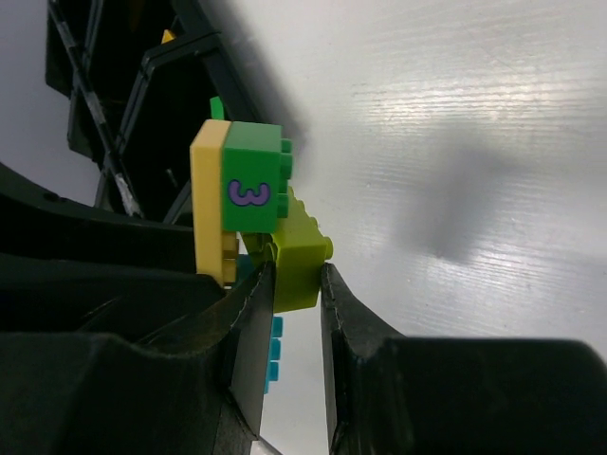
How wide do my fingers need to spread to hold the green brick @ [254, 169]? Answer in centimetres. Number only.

2.3

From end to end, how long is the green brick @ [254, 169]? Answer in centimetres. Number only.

4.2

